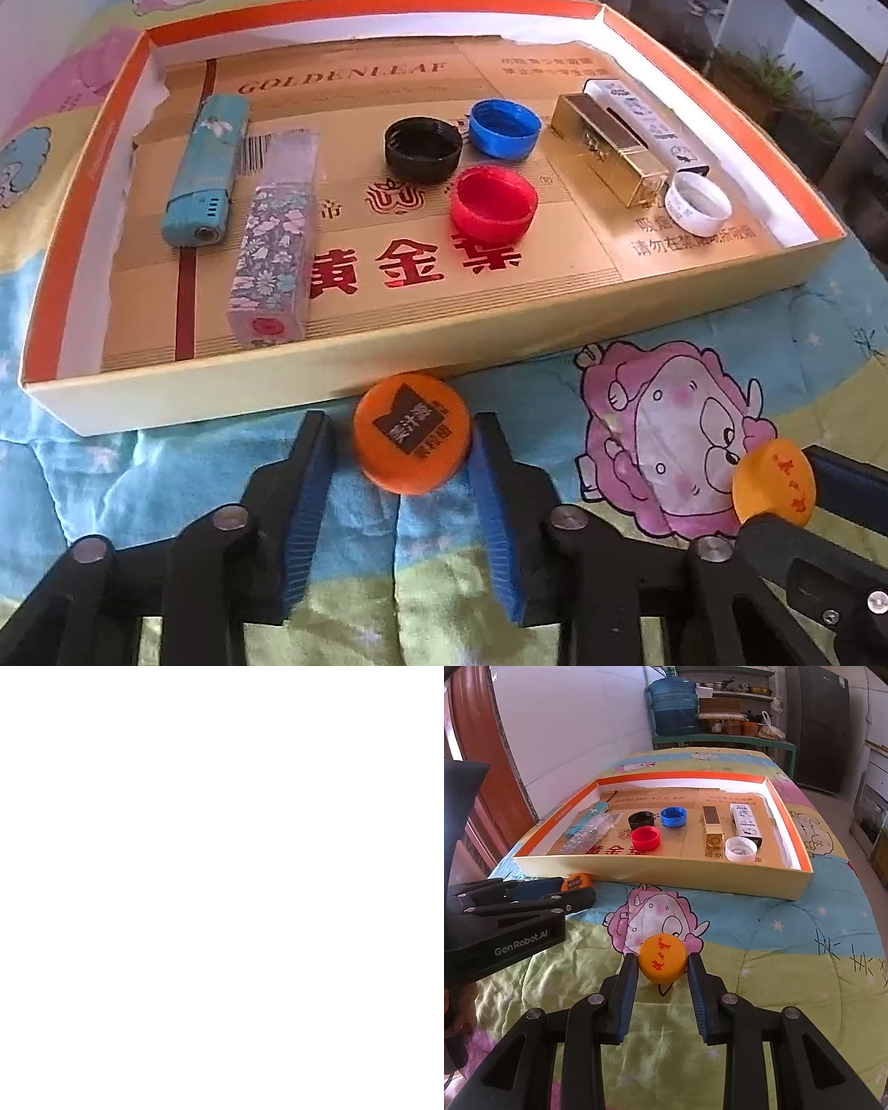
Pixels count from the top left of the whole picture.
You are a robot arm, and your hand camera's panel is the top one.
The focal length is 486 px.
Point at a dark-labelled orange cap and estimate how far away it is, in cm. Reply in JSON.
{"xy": [412, 431], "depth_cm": 11.5}
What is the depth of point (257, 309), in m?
0.125
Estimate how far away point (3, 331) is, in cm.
13.5
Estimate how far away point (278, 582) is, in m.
0.068
